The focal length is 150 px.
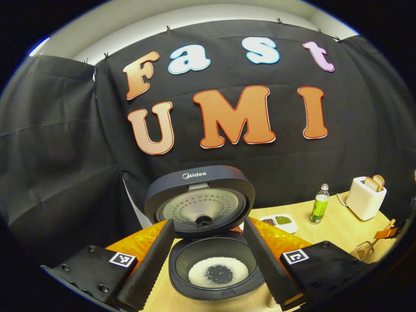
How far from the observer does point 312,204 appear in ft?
1.937

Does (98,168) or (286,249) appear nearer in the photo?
(286,249)

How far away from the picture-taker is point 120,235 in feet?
2.432

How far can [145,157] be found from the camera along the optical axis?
35.07 inches

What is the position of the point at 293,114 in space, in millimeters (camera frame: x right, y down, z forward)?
(392, -220, 563)

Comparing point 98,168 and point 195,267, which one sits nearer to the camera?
point 195,267

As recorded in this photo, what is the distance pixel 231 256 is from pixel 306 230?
0.342 m

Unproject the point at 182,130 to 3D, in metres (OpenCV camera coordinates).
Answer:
(-0.129, -0.149, 0.740)

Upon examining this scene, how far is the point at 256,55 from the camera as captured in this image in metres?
0.532

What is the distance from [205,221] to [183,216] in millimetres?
55

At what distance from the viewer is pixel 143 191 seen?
1.002m

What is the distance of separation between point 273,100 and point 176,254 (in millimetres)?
741

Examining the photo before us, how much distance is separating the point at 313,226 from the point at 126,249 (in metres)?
0.666

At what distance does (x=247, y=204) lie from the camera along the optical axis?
11.63 inches

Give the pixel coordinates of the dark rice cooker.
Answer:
[213,286]

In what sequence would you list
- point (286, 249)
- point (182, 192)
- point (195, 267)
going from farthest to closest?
point (195, 267), point (182, 192), point (286, 249)

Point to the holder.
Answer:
(362, 250)

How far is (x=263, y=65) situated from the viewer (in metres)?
0.540

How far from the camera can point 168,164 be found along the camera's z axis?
81.5cm
